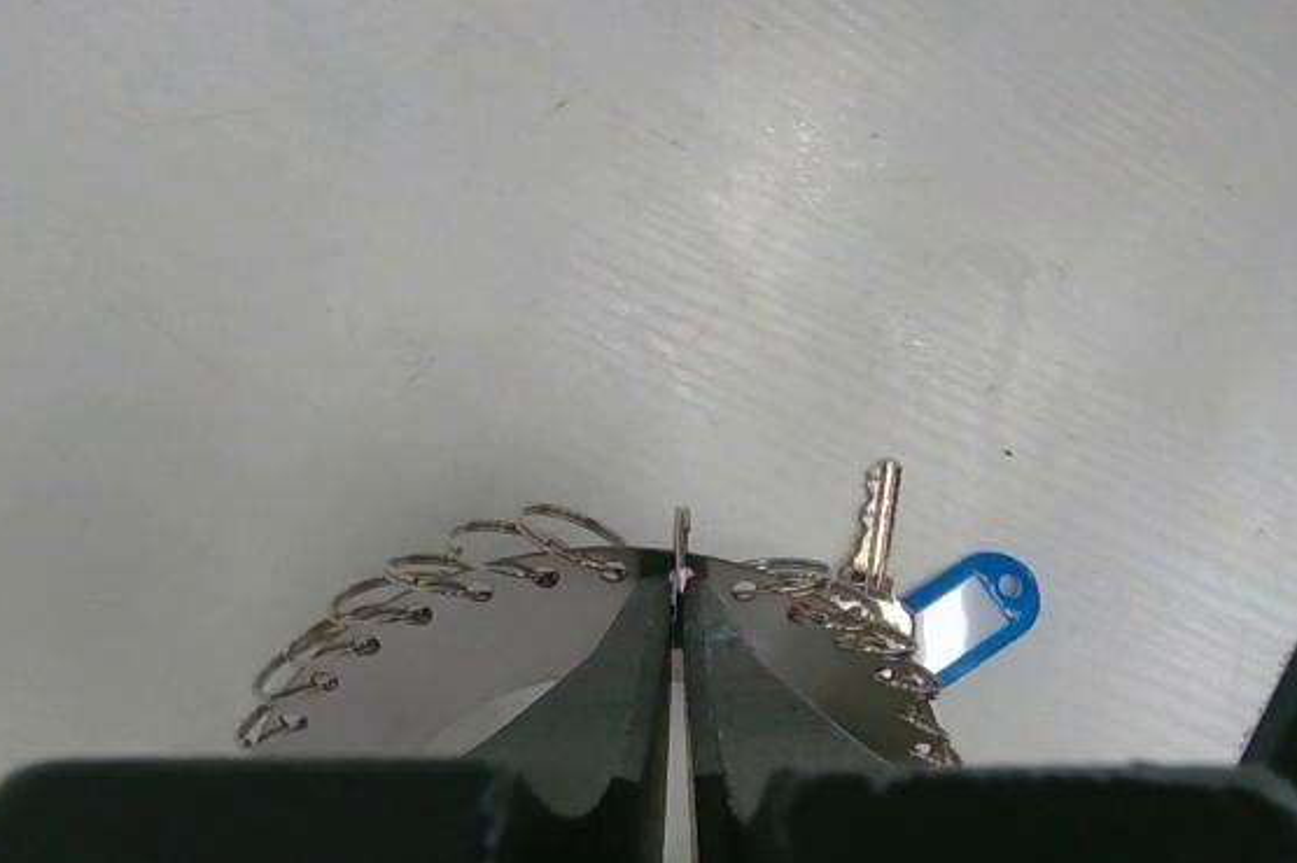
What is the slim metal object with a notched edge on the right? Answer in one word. Key
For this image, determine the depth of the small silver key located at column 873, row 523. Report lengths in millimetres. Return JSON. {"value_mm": 218}
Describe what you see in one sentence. My dark gripper jaws are at the edge of a curved plate lined with small metal rings on a pale surface, with a silver key and a blue-framed tag on the right.
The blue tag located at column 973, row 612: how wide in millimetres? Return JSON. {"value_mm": 24}
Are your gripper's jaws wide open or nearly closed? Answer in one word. Closed
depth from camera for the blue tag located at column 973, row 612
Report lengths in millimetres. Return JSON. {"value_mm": 221}
